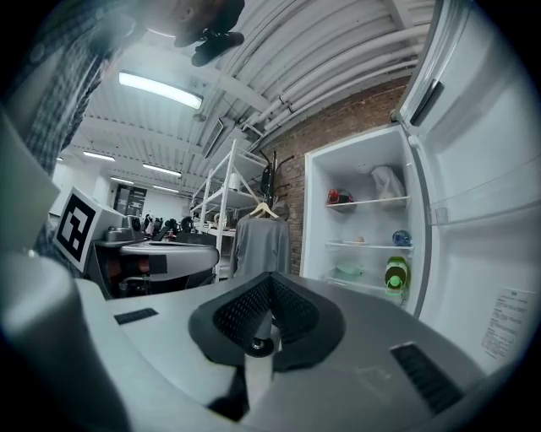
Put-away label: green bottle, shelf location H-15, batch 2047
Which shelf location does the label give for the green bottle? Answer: The label gives shelf location H-15.
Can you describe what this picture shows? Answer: A wide-angle view from a gripper shows an open white fridge with a few items on its shelves, beside a grey garment on a hanger, in a workshop-like room with a brick wall and a white ceiling.
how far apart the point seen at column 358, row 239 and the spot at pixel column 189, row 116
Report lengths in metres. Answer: 3.00m.
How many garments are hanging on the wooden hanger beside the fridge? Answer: Just one.
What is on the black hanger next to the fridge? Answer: The hanger is light wood-coloured, holding a grey garment.
